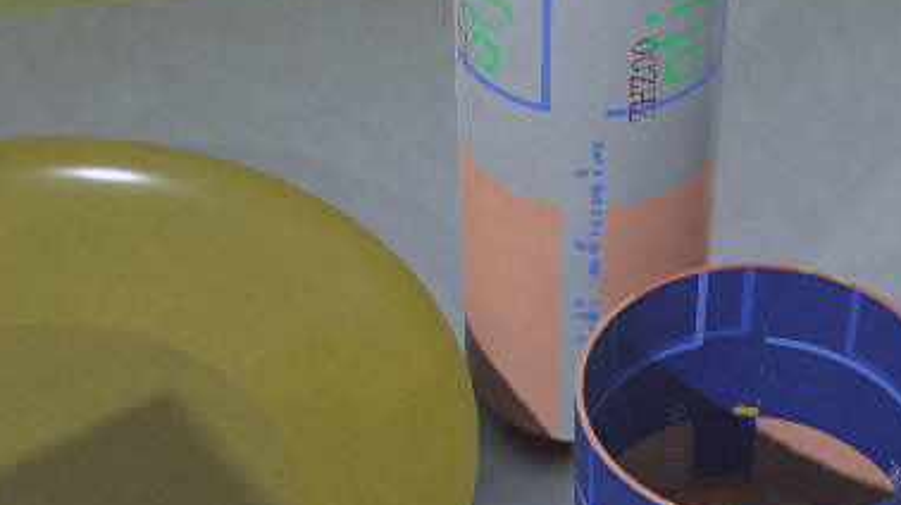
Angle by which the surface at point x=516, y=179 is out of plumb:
0°
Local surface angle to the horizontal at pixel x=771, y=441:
87°
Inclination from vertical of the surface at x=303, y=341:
62°
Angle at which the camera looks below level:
42°
